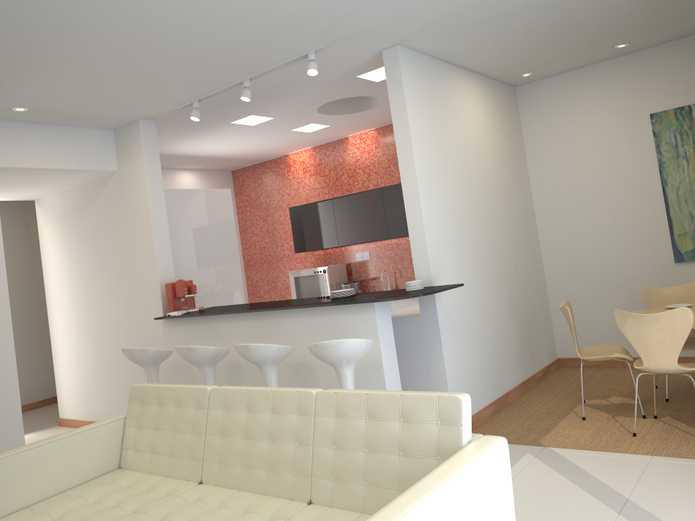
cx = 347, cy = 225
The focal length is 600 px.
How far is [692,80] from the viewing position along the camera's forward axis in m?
5.79

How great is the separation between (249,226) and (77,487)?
6.32 meters

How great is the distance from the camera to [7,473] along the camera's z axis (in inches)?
126

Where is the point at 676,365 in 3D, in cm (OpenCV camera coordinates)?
(222, 95, 406)

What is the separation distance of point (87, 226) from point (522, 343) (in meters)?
4.83

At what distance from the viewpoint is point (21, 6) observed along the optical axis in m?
3.39

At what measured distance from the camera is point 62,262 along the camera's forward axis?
7048 millimetres

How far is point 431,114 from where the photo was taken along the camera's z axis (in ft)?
16.9

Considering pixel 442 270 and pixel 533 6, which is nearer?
pixel 533 6

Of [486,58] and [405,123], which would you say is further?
[486,58]

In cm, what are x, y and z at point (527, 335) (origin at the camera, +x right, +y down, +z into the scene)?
(182, 112, 610)

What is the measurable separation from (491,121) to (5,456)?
4987mm

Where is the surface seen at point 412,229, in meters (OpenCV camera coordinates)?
(0.53, 0.04, 4.87)

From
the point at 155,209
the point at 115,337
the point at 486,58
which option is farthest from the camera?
the point at 115,337

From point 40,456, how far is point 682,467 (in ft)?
12.3

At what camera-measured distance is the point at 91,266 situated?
6.67m

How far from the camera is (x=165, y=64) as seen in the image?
4.61 meters

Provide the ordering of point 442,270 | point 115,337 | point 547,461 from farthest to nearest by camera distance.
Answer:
point 115,337
point 442,270
point 547,461

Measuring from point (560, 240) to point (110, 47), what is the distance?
4.89 metres

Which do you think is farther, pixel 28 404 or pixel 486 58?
pixel 28 404

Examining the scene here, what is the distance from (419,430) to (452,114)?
3.59m

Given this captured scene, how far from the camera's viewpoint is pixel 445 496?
6.55 feet

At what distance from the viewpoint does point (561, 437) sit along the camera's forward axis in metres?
4.45
